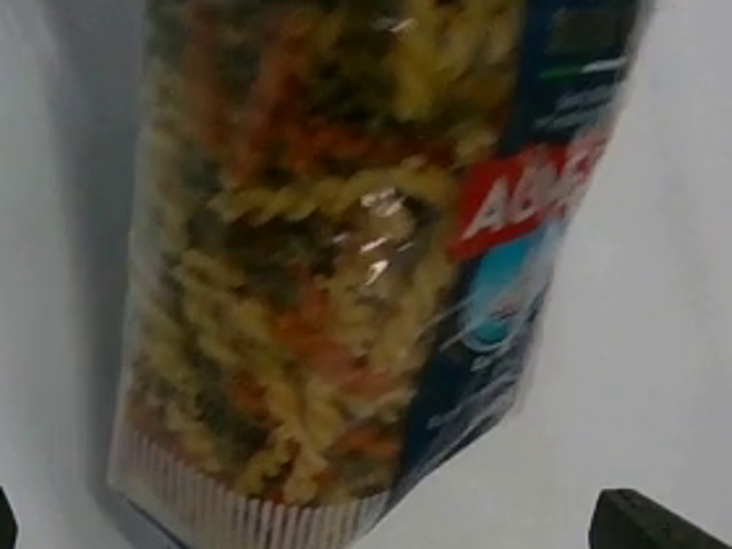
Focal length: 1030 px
**Question:** which of point (22, 197) and point (730, 64) does the camera see from farther away
**Answer:** point (730, 64)

**Question:** How far is point (215, 275) from where the picture was taken, in centimetres?
**Answer:** 20.7 centimetres

**Question:** Depth estimate for point (341, 226), please. Measure in centimetres.
**Answer:** 19.6 centimetres

**Question:** Point (168, 207) further away than point (61, 450)?
**Answer:** no

**Question:** Can you tell how far point (380, 362) is from the camera, in centimetres?
**Answer:** 21.2 centimetres

**Question:** how far point (61, 450) from point (215, 275)
Measure in centimetres.
**Answer:** 10.2 centimetres

**Question:** Distance between point (168, 207) and point (730, 64) please
Measure in centimetres.
**Answer:** 25.6 centimetres

